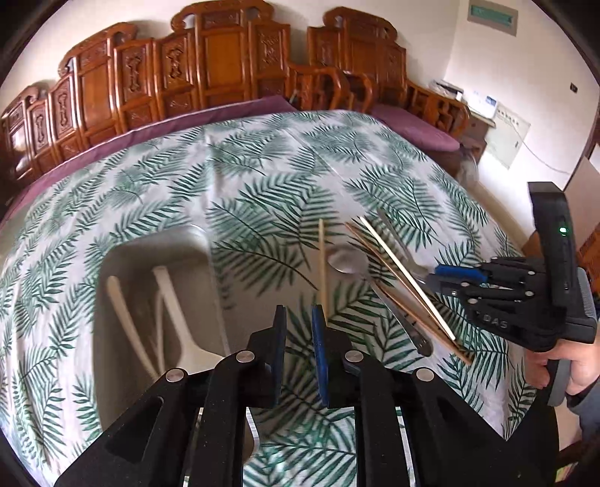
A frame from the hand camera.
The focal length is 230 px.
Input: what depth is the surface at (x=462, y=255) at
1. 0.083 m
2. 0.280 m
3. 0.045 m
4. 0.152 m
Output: 2.
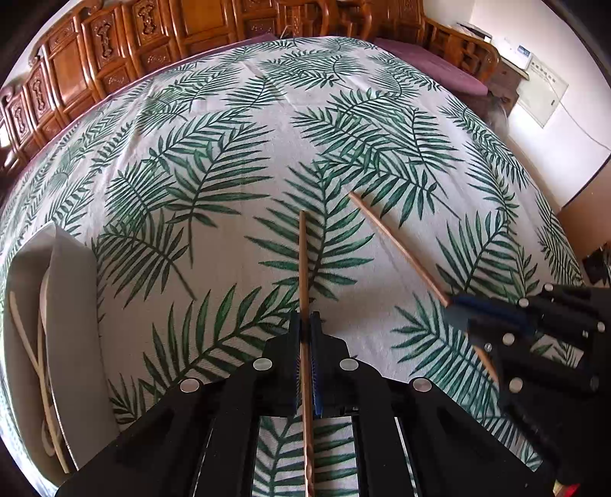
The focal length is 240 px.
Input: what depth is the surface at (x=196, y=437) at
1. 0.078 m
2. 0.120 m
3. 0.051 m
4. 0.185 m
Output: 3.
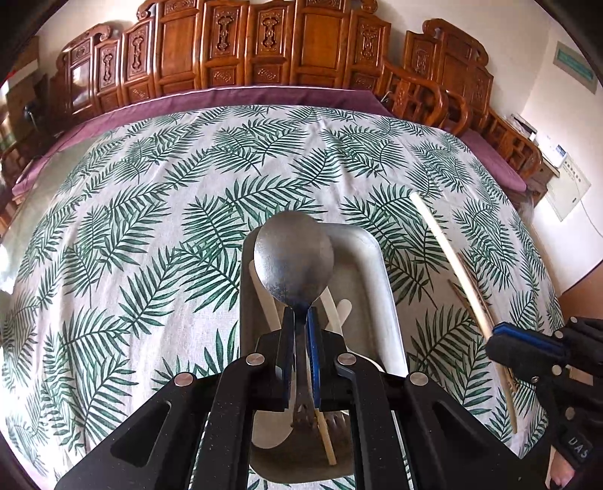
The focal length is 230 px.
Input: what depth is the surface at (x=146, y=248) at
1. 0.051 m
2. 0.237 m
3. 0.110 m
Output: 2.
